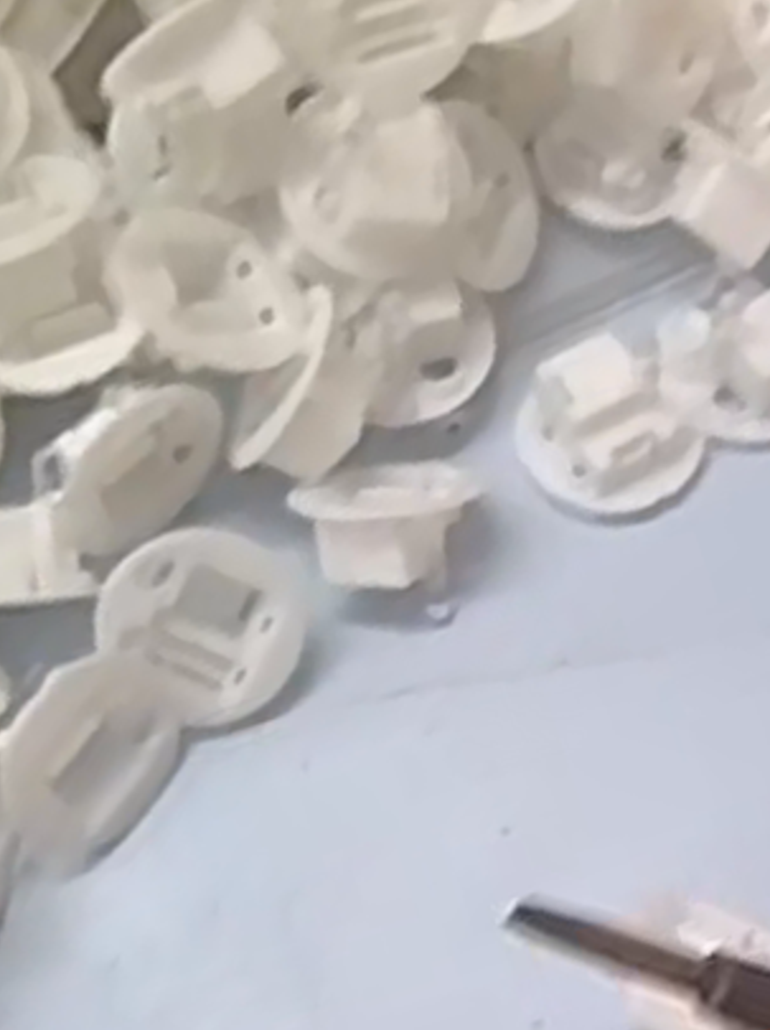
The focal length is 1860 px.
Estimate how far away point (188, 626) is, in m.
0.300
